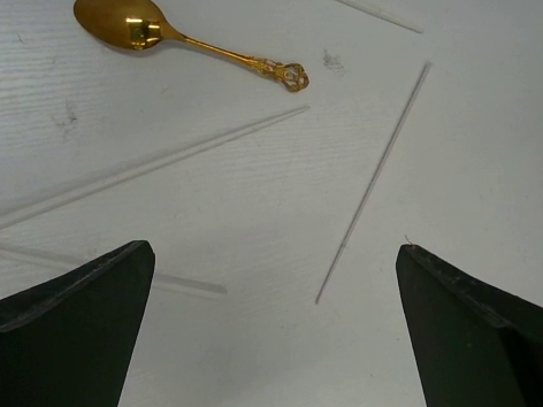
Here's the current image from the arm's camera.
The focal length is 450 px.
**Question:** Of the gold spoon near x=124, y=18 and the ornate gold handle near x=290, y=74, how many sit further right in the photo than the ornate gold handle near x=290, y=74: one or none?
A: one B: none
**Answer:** B

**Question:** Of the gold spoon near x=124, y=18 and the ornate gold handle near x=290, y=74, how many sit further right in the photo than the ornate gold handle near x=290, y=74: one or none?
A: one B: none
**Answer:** B

